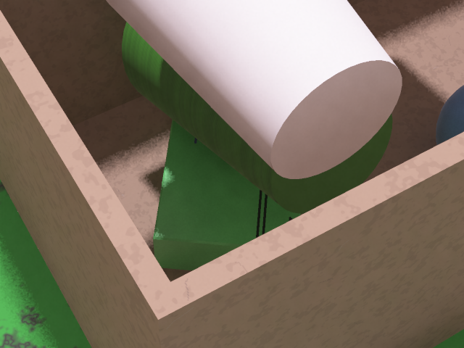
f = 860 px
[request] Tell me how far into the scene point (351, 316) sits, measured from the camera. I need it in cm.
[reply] 28.7
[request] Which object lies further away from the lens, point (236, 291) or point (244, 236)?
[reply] point (244, 236)
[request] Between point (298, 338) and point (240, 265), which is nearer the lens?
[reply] point (240, 265)
